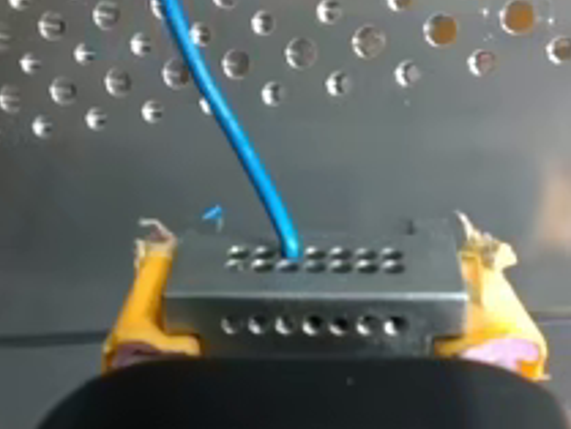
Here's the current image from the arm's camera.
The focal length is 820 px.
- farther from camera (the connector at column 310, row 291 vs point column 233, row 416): the connector at column 310, row 291
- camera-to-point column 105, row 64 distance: 255 mm
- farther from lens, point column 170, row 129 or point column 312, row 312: point column 170, row 129
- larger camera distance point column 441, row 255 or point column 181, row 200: point column 181, row 200
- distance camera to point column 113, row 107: 256 mm
